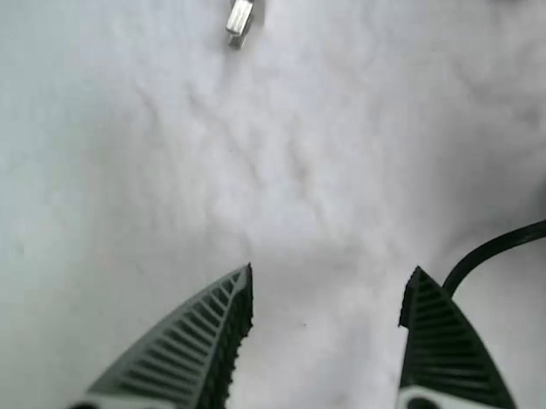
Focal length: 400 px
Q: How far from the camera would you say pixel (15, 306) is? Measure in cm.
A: 16.8 centimeters, roughly.
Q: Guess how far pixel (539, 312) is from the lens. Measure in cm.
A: Looks like 12.4 centimeters.
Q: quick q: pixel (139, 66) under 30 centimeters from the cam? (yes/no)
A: yes
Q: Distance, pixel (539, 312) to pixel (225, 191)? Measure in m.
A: Close to 0.109 meters.
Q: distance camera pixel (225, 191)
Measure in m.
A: 0.145 meters from the camera.
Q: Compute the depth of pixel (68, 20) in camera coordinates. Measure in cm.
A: About 15.8 centimeters.
